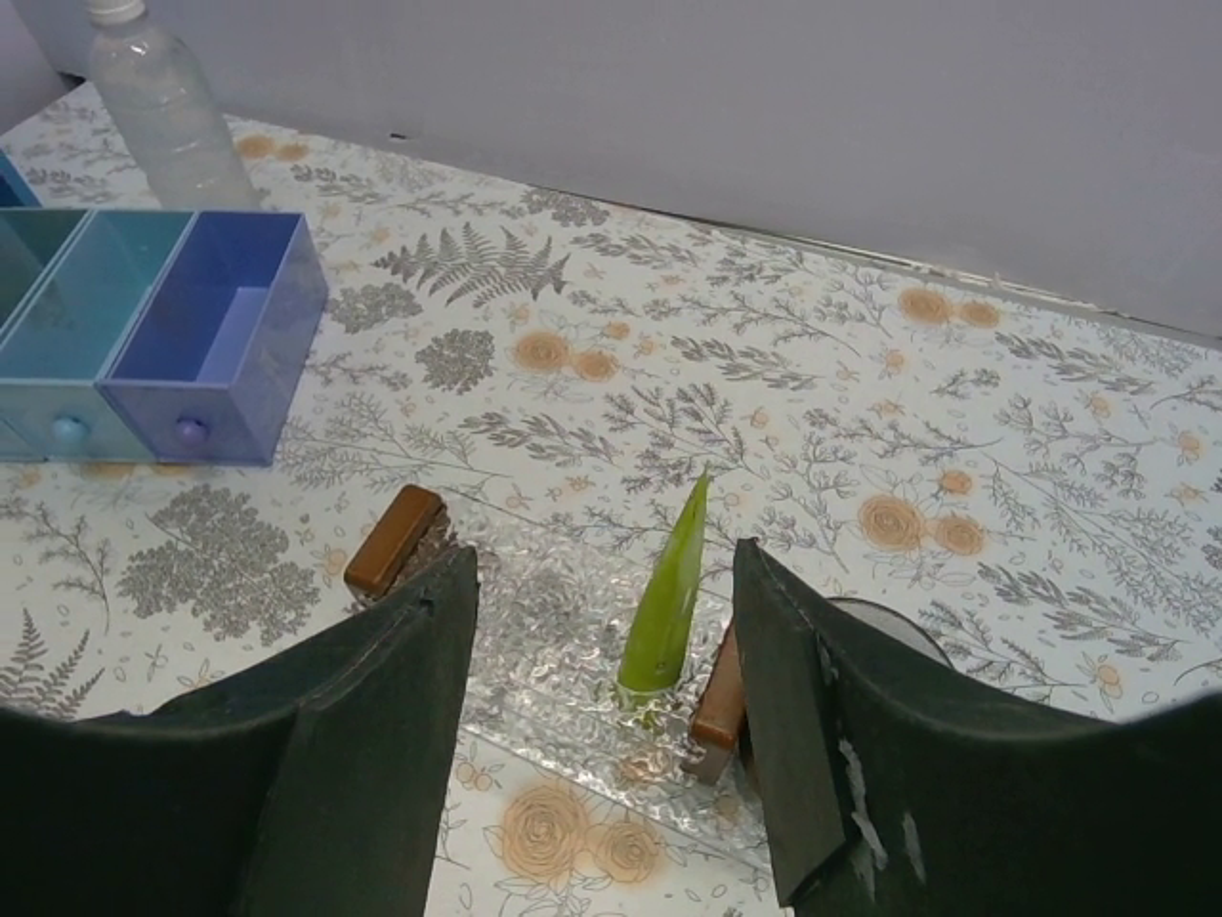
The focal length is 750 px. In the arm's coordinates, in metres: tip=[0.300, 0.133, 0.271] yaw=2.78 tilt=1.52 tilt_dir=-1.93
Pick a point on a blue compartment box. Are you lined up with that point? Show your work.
Blue compartment box: at (155, 344)
Going straight down, the gripper lands at: (615, 836)
Error right in the image ~ -0.287 m
Error up in the image ~ 0.265 m
Image right, in the arm's axes = (cos(yaw), sin(yaw)) = (cos(2.78), sin(2.78)) = (-0.935, 0.354)
Image up, in the arm's axes = (-sin(yaw), cos(yaw)) = (-0.354, -0.935)
Move = error right * image right + error up * image up = -0.287 * (-0.935, 0.354) + 0.265 * (-0.354, -0.935) = (0.175, -0.349) m
New position = tip + move = (0.300, 0.133) + (0.175, -0.349) = (0.475, -0.216) m
Distance to move = sqrt(0.175**2 + (-0.349)**2) = 0.390 m
Lined up (within 0.02 m)? 0.390 >= 0.02, so no
